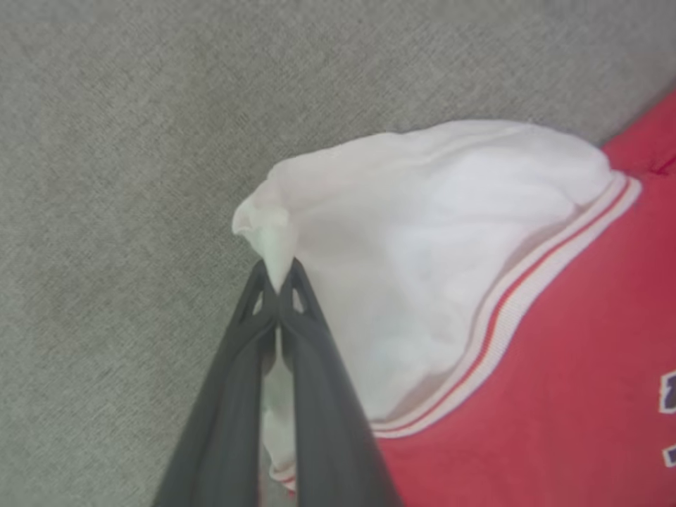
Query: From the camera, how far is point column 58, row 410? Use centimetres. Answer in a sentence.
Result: Point column 58, row 410 lies at roughly 13.6 centimetres from the camera.
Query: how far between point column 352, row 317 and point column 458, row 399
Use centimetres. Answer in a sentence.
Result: Measured point to point, point column 352, row 317 and point column 458, row 399 are 5.7 centimetres apart.
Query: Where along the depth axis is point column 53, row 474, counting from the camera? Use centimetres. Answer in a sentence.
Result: The depth of point column 53, row 474 is 13.8 centimetres.
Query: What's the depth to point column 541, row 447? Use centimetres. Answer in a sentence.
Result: Looking through the camera, point column 541, row 447 is about 16.3 centimetres away.
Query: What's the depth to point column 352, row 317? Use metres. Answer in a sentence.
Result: Point column 352, row 317 sits 0.140 metres from the camera.
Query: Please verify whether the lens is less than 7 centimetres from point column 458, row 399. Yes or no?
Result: No
